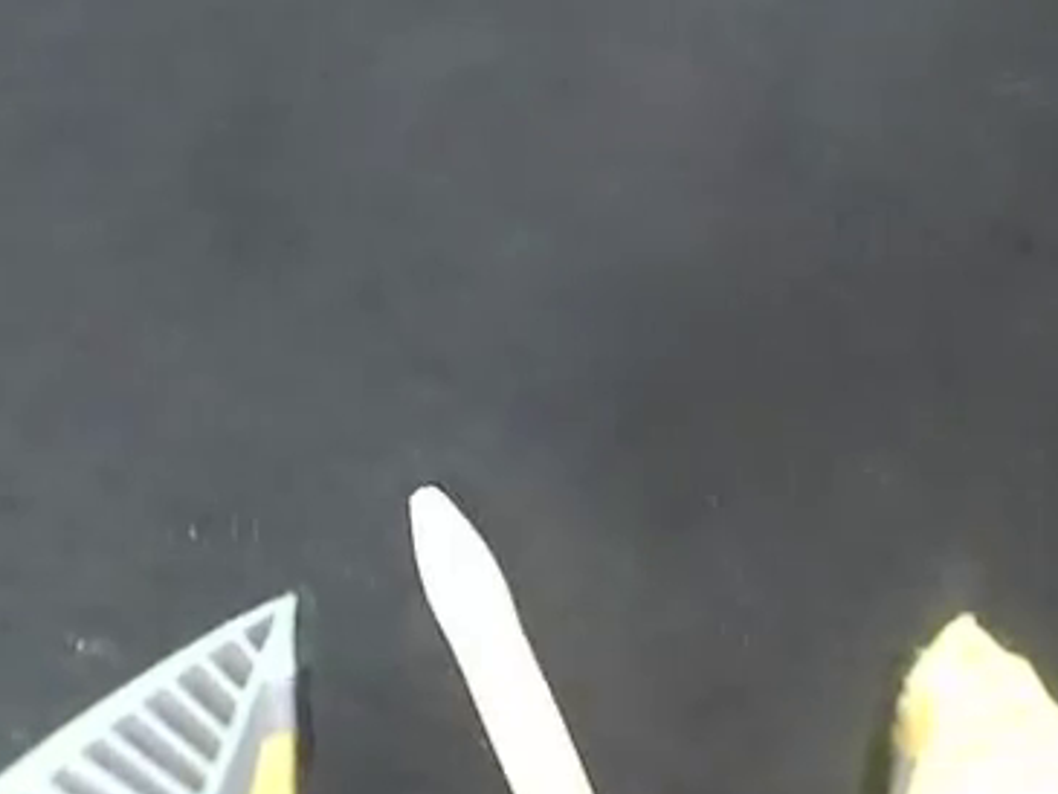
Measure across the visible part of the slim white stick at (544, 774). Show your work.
Physical size ~ 1.3 cm
Endpoints: (510, 789), (580, 760)
Apparent size = sqrt((580 - 510)**2 + (789 - 760)**2) = 76 px
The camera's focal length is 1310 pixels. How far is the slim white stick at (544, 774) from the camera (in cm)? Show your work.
Depth = focal length * physical size / apparent size = 1310 * 1.3 / 76 = 22.4 cm
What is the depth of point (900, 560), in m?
0.22
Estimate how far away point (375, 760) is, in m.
0.22
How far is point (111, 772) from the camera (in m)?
0.10
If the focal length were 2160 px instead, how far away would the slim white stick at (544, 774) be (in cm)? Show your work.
Depth = focal length * physical size / apparent size = 2160 * 1.3 / 76 = 36.9 cm
